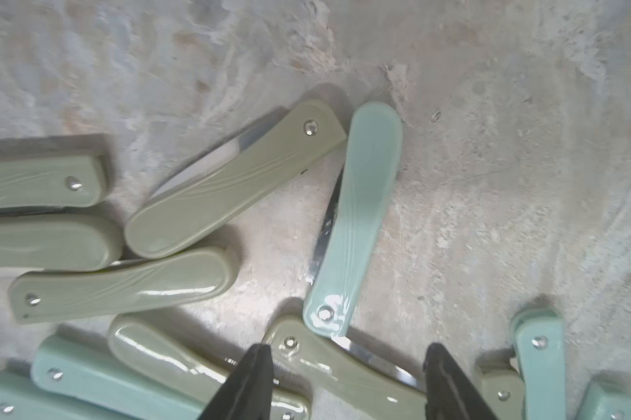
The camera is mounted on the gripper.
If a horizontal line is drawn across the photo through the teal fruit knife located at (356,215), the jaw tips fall below it.
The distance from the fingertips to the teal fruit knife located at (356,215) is 2.3 inches.
